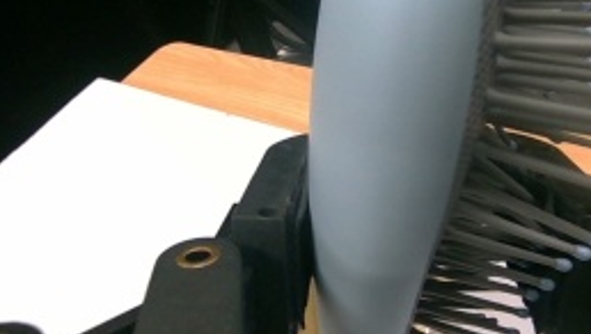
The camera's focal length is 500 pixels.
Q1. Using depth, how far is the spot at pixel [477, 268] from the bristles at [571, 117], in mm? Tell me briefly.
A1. From the spot at pixel [477, 268] to the bristles at [571, 117] it is 34mm.

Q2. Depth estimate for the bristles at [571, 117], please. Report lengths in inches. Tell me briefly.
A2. The camera sees the bristles at [571, 117] at a depth of 2.7in.

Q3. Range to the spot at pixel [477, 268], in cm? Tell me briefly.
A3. The spot at pixel [477, 268] sits 9.0cm from the camera.

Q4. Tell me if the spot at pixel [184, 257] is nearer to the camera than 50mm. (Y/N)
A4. N

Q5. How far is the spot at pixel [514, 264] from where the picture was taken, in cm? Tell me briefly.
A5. The spot at pixel [514, 264] appears at a camera distance of 8.6cm.

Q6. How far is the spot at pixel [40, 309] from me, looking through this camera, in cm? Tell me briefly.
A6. From where the picture was taken, the spot at pixel [40, 309] is about 38.7cm away.

